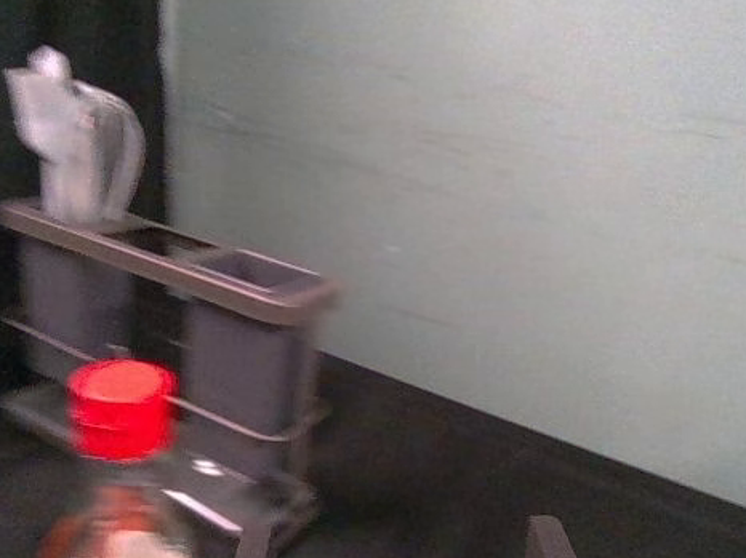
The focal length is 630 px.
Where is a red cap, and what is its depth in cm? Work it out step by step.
Pixel: (122, 418)
Opposite edges: (121, 360), (121, 459)
Size in the image = 459 - 360 = 99 px
Actual size ≈ 3.2 cm
Distance from the camera = focal length · actual size / size in the image = 630 · 3.2 / 99 = 20.4 cm
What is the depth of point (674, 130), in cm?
70.1
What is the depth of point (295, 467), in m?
0.387
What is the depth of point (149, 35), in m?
0.953
